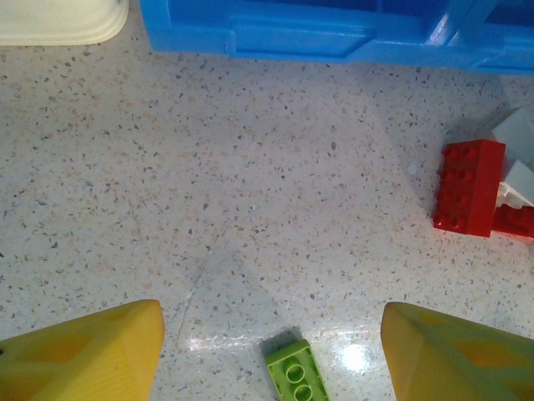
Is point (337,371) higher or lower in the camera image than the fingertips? lower
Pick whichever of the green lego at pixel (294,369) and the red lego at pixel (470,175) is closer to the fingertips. green lego
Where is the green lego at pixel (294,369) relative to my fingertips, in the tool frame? 1.6 cm to the right, 12.7 cm down, 7.4 cm forward
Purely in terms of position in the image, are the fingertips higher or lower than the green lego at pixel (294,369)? higher
